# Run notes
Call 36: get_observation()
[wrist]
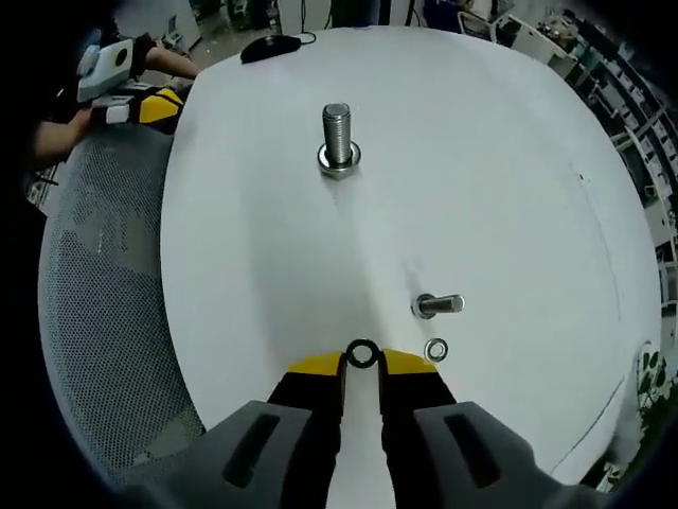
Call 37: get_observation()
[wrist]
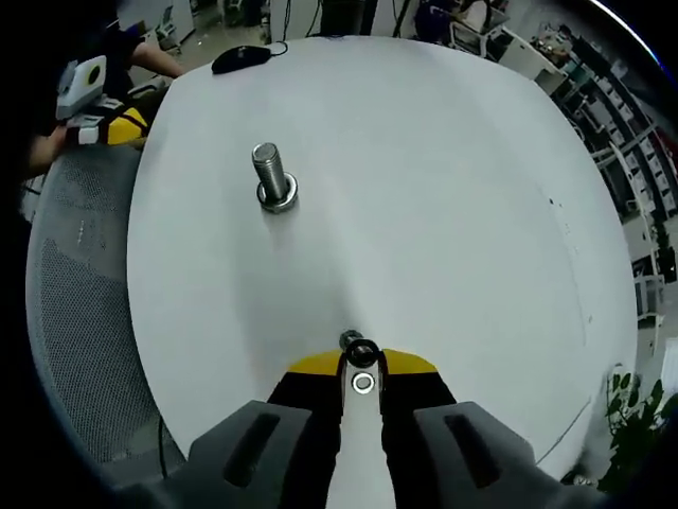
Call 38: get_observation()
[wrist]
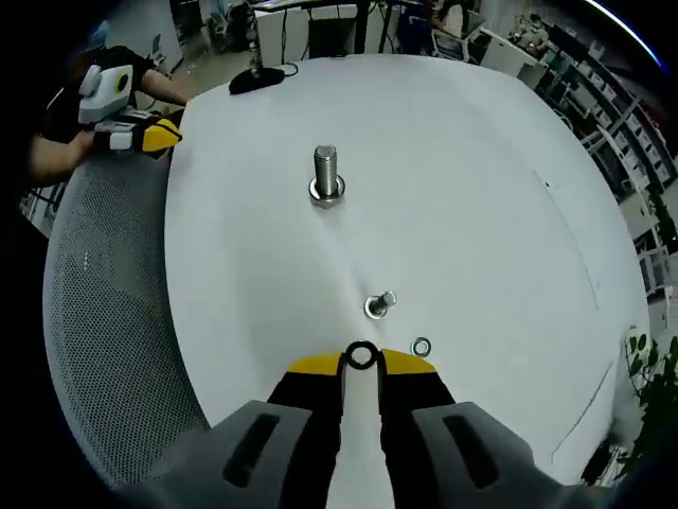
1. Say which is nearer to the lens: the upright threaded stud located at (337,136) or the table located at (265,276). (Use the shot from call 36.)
upright threaded stud
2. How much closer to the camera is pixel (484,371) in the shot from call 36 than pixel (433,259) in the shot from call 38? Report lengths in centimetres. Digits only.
6.3
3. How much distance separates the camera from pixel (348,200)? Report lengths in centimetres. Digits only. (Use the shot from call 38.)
22.5
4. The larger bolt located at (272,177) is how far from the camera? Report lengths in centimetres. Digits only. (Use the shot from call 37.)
14.3
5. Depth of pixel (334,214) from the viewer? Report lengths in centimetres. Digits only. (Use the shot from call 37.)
19.0
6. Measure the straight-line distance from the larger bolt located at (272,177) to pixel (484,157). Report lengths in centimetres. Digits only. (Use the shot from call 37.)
25.8
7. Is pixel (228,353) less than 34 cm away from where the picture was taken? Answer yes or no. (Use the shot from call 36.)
Yes
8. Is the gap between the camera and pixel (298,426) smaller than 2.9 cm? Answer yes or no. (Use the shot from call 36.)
No
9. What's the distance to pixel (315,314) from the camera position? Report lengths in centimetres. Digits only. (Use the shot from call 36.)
15.9
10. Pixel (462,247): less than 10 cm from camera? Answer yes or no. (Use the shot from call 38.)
No
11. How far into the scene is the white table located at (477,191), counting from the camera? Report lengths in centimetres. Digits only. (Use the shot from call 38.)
24.5
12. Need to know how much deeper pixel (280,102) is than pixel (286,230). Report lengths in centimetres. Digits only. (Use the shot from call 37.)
4.2
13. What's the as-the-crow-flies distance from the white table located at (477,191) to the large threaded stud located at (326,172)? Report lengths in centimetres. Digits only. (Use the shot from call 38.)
19.4
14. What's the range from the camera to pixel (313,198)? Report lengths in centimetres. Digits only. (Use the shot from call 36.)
18.1
